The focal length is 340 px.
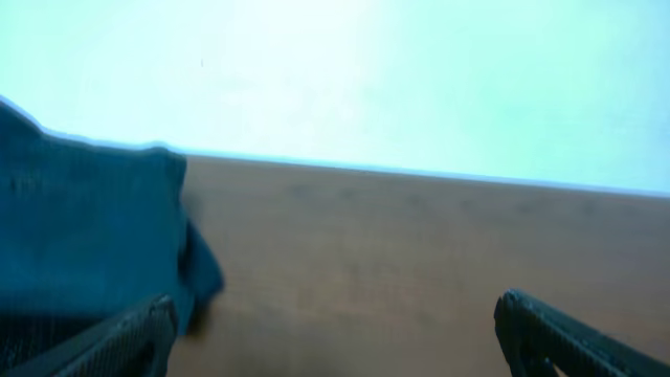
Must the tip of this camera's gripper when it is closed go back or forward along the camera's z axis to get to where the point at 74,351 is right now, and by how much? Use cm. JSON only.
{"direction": "back", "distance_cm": 3.4}

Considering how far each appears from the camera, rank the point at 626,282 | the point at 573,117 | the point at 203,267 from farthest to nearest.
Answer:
the point at 573,117, the point at 626,282, the point at 203,267

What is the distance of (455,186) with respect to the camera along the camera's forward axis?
2.082ft

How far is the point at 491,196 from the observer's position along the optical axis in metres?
0.622

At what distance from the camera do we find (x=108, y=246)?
0.260m

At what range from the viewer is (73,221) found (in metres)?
0.266

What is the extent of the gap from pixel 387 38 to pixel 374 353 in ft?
1.488

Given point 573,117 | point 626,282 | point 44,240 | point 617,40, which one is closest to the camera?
point 44,240

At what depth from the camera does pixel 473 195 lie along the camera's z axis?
61.4 cm

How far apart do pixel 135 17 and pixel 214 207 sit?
321 millimetres

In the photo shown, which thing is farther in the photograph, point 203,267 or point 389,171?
point 389,171

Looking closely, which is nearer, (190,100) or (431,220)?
(431,220)

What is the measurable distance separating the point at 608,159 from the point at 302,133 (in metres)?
0.592

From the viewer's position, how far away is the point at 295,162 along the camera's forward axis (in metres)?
0.642

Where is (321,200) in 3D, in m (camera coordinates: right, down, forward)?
(-0.025, 0.018, 0.543)

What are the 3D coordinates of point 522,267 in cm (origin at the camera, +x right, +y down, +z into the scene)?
(24.9, 10.5, 45.4)

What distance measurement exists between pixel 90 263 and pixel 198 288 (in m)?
0.103

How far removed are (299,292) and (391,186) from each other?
0.962ft

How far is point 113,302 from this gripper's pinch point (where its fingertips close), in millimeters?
214

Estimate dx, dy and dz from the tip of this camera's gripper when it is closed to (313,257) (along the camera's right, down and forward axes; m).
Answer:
(-0.029, 0.052, 0.333)

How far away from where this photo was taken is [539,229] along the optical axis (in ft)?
1.777

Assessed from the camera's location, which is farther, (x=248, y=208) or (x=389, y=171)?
(x=389, y=171)

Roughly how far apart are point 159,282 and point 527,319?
25.7cm

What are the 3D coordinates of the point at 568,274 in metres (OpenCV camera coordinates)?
(0.311, 0.115, 0.453)

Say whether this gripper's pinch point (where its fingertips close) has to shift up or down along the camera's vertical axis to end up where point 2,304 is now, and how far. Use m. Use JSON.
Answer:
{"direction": "down", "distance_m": 0.040}

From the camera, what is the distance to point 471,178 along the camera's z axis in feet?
2.182

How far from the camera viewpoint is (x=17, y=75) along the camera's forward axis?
557mm
